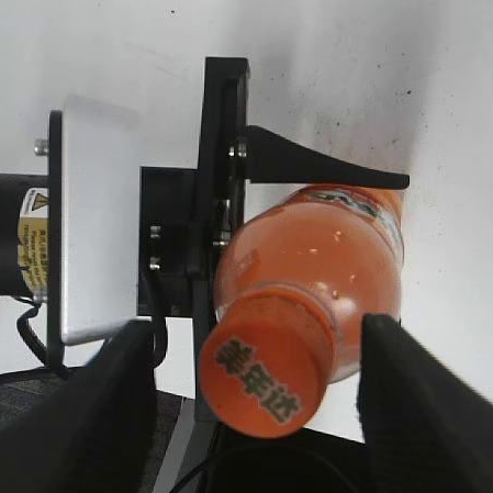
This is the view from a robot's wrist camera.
<question>Does the bottle located at x=332, y=257 lie on the left-hand or right-hand side of the gripper?
A: right
B: left</question>
<answer>A</answer>
<question>Give the straight-line distance between the cap located at x=264, y=374 and the tool tip.</question>
<answer>0.009 meters</answer>
<question>How far away along the pointing direction is the bottle located at x=332, y=257 from the gripper fingertips?
A: 0.051 meters
B: 0.032 meters</question>
<answer>B</answer>
